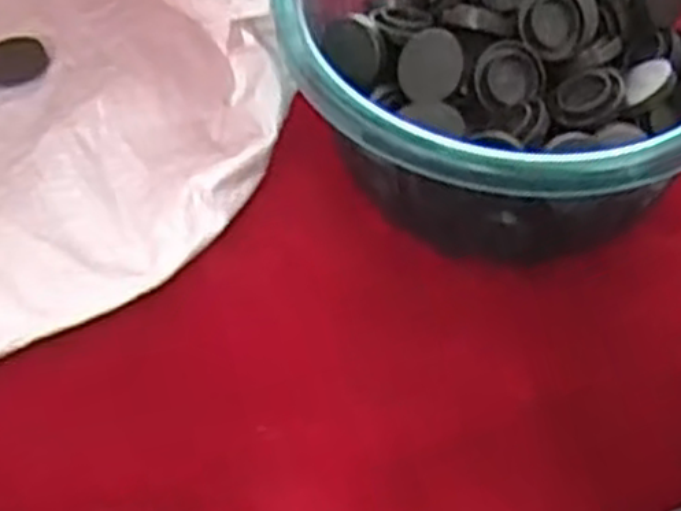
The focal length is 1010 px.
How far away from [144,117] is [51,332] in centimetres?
13.2

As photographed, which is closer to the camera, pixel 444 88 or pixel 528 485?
pixel 528 485

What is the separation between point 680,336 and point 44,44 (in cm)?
35.6

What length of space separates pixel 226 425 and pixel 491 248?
0.137 m

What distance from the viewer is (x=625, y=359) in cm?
42.8

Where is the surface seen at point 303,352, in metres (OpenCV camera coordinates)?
(-0.015, 0.041, 0.434)

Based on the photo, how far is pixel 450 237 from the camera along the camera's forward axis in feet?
1.480

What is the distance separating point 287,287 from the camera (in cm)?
45.2

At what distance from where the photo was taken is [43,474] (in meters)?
0.403

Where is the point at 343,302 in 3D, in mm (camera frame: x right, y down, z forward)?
(2, 21, 447)

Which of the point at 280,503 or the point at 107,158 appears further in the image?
the point at 107,158

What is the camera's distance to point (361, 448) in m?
0.409

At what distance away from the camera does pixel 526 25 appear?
461 mm

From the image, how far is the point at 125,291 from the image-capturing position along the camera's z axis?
44.8 centimetres

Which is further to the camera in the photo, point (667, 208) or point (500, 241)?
point (667, 208)

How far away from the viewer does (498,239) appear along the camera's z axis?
0.442 meters

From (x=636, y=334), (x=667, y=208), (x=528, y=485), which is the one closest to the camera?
(x=528, y=485)

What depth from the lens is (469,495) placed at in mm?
391

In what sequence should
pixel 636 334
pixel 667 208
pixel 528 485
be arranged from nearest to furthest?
pixel 528 485 → pixel 636 334 → pixel 667 208

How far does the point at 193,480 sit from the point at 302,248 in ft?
0.382

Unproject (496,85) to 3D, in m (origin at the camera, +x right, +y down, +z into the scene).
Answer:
(0.071, -0.077, 0.457)

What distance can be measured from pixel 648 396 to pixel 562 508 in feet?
0.221

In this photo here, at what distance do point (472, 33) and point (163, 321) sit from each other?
188 millimetres
